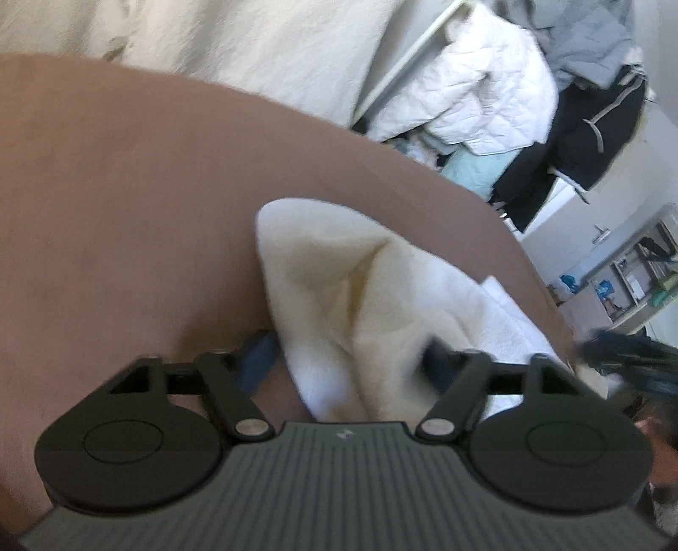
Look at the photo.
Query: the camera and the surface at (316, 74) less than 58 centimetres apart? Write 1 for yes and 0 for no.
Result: 1
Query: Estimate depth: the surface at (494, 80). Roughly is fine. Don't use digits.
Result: seventy centimetres
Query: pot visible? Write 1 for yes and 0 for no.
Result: 0
